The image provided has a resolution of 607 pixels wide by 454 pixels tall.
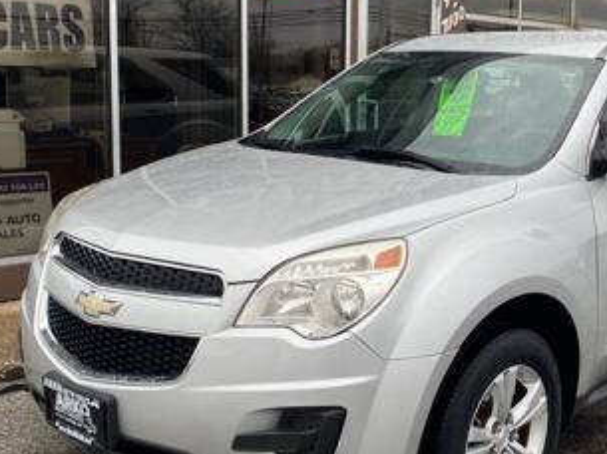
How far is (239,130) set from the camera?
26.6ft

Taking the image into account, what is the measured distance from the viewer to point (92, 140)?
23.2 ft

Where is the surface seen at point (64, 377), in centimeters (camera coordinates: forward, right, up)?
(322, -76, -48)

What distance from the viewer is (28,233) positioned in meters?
6.79

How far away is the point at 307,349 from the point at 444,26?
7.48 m

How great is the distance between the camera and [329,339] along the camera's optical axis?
2832mm

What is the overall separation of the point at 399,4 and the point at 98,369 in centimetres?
686

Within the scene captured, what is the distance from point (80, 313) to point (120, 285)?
17 cm

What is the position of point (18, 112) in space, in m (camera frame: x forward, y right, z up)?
(6.66, -1.84, 0.74)

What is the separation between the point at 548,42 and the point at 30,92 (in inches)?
144

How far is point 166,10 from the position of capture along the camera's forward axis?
24.2 ft

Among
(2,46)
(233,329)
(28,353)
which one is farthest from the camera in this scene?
(2,46)

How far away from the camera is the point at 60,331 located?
3.38 m

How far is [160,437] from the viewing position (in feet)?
9.64

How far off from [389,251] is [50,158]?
439cm

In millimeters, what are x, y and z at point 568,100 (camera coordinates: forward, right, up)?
(3912, 1070, 512)

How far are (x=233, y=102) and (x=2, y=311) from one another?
262 centimetres

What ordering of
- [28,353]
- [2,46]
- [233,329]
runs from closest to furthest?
[233,329], [28,353], [2,46]

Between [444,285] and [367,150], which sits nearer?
[444,285]

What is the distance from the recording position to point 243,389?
2830 mm

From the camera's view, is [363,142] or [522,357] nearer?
[522,357]

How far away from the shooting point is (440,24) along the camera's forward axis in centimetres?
974

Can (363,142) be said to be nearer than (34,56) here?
Yes
